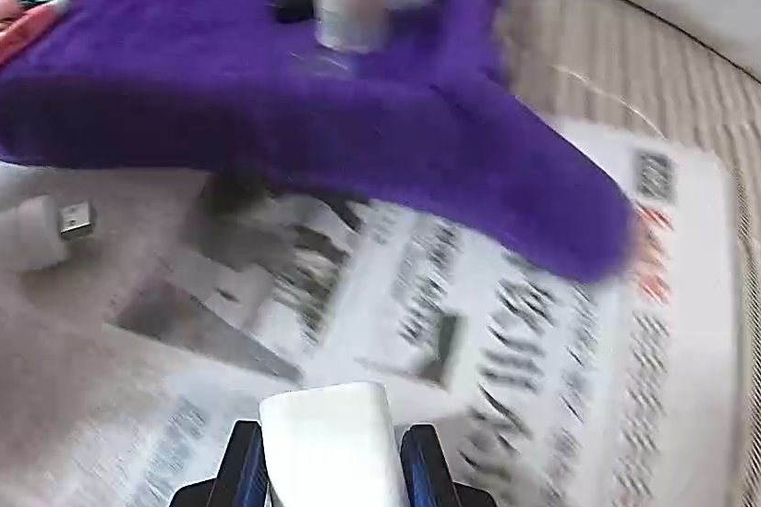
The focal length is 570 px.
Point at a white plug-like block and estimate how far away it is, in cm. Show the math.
Position in the image: (335, 476)
Endpoints: (272, 504), (406, 487)
Span in pixels = sqrt((406 - 272)**2 + (504 - 487)**2) = 135 px
Physical span ~ 2.4 cm
Depth = focal length * physical span / span in pixels = 570 * 2.4 / 135 = 10.1 cm
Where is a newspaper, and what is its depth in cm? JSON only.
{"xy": [23, 423], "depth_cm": 14.2}
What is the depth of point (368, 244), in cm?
16.8
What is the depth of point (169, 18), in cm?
24.9
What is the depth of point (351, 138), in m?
0.160
